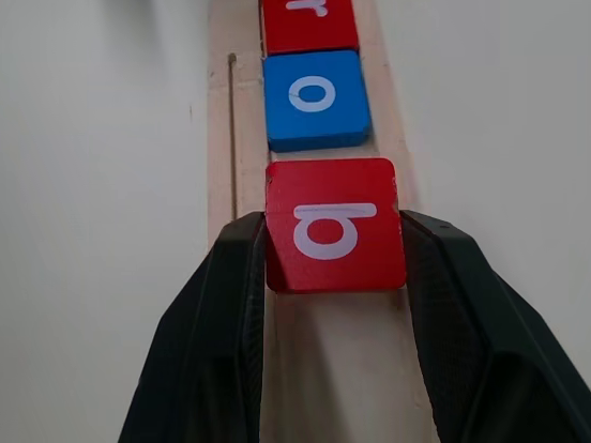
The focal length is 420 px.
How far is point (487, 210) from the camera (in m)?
0.12
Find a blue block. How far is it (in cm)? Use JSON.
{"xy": [317, 101], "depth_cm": 11.5}
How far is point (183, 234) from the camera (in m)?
0.11
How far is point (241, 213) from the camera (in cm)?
11.1
